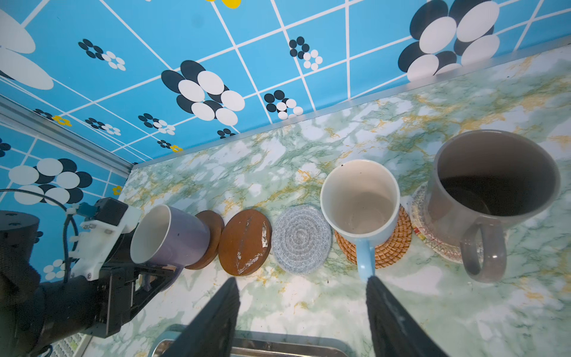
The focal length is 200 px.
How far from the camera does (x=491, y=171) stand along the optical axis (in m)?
0.209

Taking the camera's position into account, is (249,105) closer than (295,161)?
No

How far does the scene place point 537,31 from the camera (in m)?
0.331

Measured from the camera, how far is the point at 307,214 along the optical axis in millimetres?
340

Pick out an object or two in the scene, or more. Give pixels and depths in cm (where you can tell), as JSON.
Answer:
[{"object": "lavender mug", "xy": [172, 238], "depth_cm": 30.8}, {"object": "dark brown coaster", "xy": [215, 227], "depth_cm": 39.9}, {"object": "light blue mug", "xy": [361, 201]}]

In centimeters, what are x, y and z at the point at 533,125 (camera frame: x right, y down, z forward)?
(32.1, -6.1, 27.6)

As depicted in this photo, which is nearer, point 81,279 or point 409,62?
point 81,279

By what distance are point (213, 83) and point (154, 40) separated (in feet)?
0.378

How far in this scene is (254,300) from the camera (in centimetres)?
31.5

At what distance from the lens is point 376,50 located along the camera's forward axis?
372 mm

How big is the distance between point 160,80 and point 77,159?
43.3cm

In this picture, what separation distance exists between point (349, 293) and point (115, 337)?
462 mm

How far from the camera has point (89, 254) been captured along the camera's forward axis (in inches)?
9.76

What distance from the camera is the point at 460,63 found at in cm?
38.1

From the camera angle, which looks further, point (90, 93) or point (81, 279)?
point (90, 93)

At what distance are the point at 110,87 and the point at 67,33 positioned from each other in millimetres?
108

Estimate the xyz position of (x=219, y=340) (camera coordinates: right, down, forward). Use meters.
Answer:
(-0.030, 0.057, 0.072)

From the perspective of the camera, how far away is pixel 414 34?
0.348 metres
